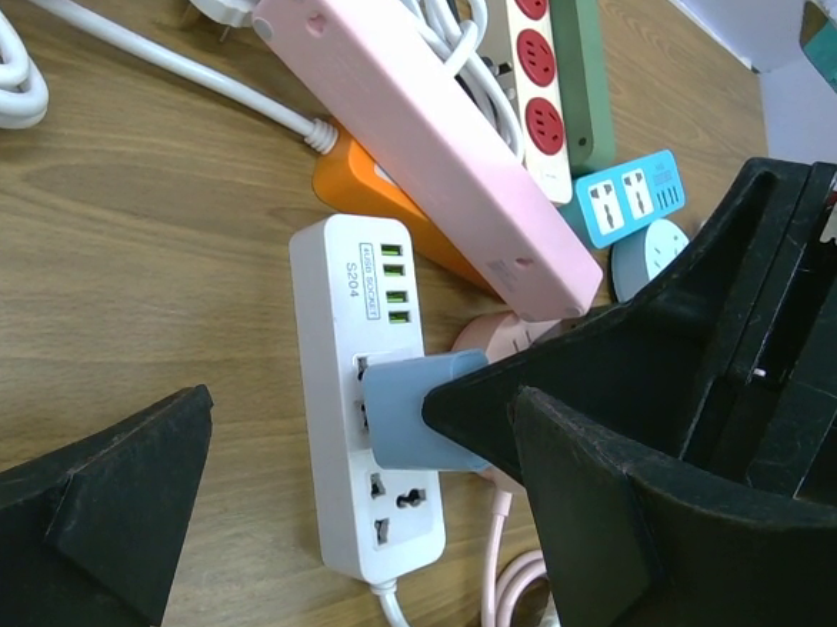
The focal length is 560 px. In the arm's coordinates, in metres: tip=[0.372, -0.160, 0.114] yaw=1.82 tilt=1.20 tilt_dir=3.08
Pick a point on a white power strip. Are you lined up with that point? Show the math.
White power strip: at (353, 263)
Going straight down, the gripper lands at: (219, 417)
Error right in the image ≈ 0.043 m
Error up in the image ≈ 0.065 m
Image right, in the arm's axes = (cos(yaw), sin(yaw)) = (cos(1.82), sin(1.82)) = (-0.247, 0.969)
Image up, in the arm's axes = (-sin(yaw), cos(yaw)) = (-0.969, -0.247)
Move = error right × image right + error up × image up = 0.043 × (-0.247, 0.969) + 0.065 × (-0.969, -0.247) = (-0.074, 0.026) m
Goal = tip + move = (0.372, -0.160) + (-0.074, 0.026) = (0.298, -0.134) m
Length of the move = √((-0.074)² + 0.026²) = 0.078 m
Lined up (within 0.02 m)? 0.078 ≥ 0.02, so no
